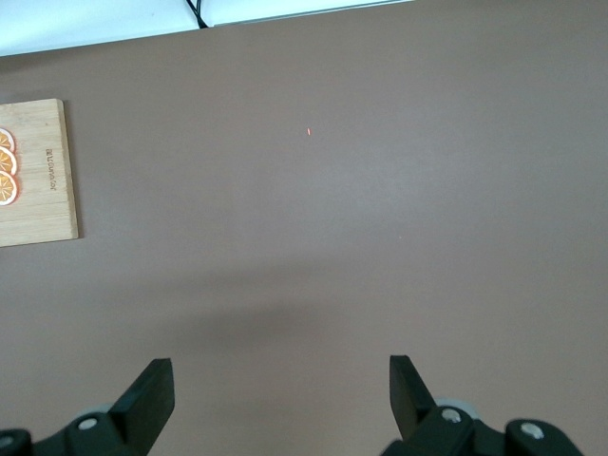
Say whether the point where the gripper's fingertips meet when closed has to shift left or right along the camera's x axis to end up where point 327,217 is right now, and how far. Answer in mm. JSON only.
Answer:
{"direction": "right", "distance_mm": 45}

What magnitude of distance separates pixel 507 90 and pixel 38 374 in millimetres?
930

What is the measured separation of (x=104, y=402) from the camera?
634 mm

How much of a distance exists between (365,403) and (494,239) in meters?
0.344

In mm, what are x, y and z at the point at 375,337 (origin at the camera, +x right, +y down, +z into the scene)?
(115, 179, 609)

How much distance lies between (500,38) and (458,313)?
0.452 metres

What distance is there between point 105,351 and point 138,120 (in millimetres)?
401

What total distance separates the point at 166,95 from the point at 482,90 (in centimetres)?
52.0

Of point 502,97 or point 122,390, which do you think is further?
point 122,390

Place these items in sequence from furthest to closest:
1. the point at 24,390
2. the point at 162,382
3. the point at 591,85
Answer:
1. the point at 24,390
2. the point at 591,85
3. the point at 162,382

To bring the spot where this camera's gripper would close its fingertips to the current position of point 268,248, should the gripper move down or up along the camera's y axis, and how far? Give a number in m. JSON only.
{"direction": "up", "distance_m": 0.028}

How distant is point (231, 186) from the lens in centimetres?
61.4

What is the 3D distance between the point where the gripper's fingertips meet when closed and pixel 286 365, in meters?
0.484

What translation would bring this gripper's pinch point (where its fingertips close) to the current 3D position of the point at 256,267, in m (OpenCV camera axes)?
(-0.073, 0.004, 0.452)

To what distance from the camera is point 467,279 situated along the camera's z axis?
1.966ft

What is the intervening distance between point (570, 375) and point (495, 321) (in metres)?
0.150

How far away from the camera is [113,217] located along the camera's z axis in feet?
2.051

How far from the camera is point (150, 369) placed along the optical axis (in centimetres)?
13.4

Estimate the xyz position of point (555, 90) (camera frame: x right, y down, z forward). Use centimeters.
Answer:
(40.0, -22.3, 58.5)

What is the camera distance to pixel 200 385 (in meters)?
0.625

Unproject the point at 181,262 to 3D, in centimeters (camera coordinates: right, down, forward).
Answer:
(-21.1, 5.6, 62.2)

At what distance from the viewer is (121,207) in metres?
0.624

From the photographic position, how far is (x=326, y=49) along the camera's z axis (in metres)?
0.601

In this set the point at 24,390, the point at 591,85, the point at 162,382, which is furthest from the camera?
the point at 24,390

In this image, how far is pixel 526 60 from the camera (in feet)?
1.921

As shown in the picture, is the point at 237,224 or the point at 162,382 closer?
the point at 162,382

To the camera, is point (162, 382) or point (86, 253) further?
point (86, 253)
